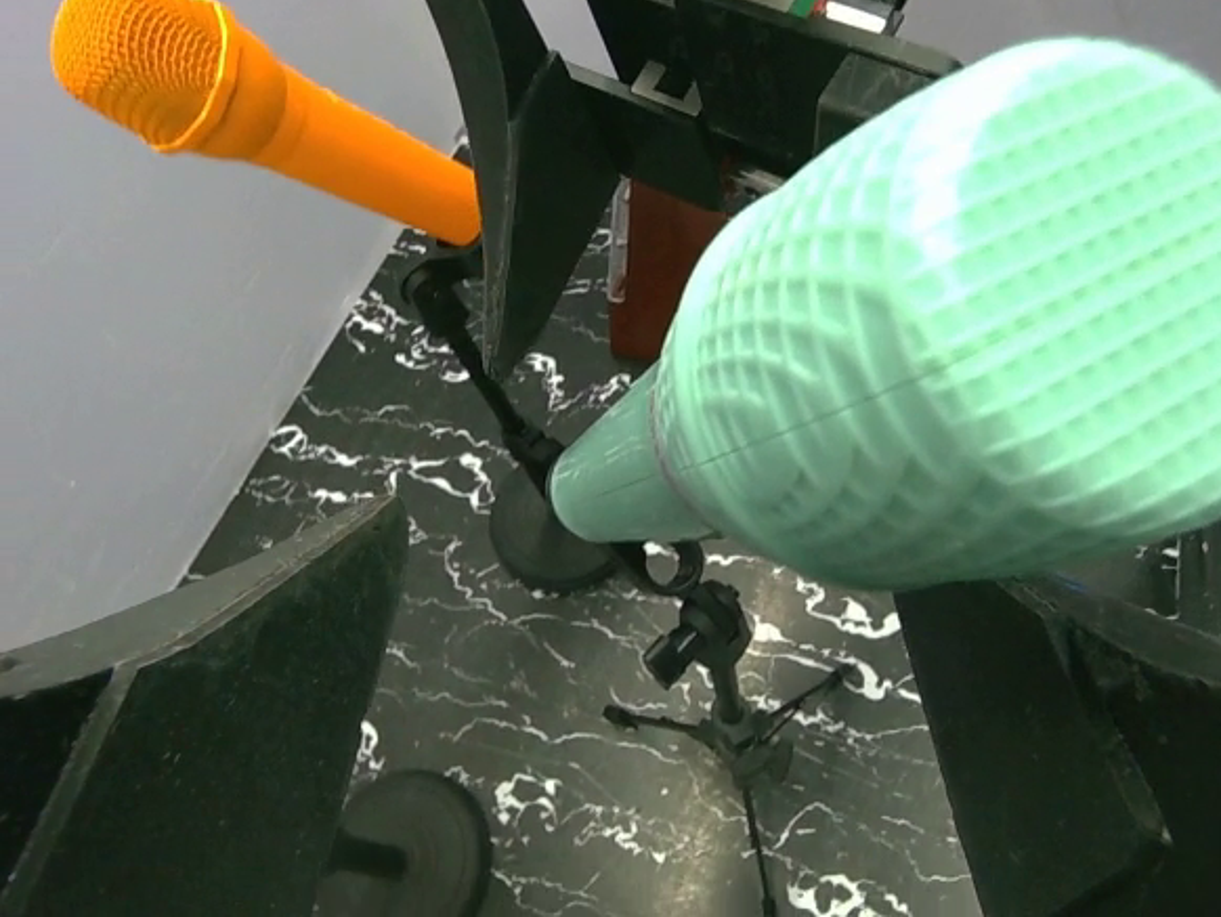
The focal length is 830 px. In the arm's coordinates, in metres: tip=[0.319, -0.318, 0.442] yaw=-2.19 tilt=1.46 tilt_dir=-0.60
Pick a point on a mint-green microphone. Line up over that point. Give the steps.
Mint-green microphone: at (1018, 338)
Where the gripper would land: (738, 834)
Error right in the picture ≈ 0.037 m
Error up in the picture ≈ -0.034 m, after correcting for the viewing angle (in raw pixels, the point is above the landing spot)
Picture right, in the arm's axes = (cos(yaw), sin(yaw)) = (cos(-2.19), sin(-2.19)) = (-0.580, -0.814)
Picture up, in the arm's axes = (-sin(yaw), cos(yaw)) = (0.814, -0.580)
Move = error right × picture right + error up × picture up = 0.037 × (-0.580, -0.814) + (-0.034) × (0.814, -0.580) = (-0.049, -0.010) m
Goal = tip + move = (0.319, -0.318) + (-0.049, -0.010) = (0.270, -0.328) m
Distance to move = √((-0.049)² + (-0.010)²) = 0.050 m
Lined up already (within 0.02 m)? 0.050 ≥ 0.02, so no
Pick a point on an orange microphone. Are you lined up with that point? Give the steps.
Orange microphone: at (152, 55)
Where the gripper would land: (738, 834)
Error right in the picture ≈ -0.143 m
Error up in the picture ≈ 0.150 m
Picture right, in the arm's axes = (cos(yaw), sin(yaw)) = (cos(-2.19), sin(-2.19)) = (-0.580, -0.814)
Picture up, in the arm's axes = (-sin(yaw), cos(yaw)) = (0.814, -0.580)
Move = error right × picture right + error up × picture up = -0.143 × (-0.580, -0.814) + 0.150 × (0.814, -0.580) = (0.205, 0.029) m
Goal = tip + move = (0.319, -0.318) + (0.205, 0.029) = (0.524, -0.289) m
Distance to move = √(0.205² + 0.029²) = 0.207 m
Lined up (within 0.02 m)? 0.207 ≥ 0.02, so no
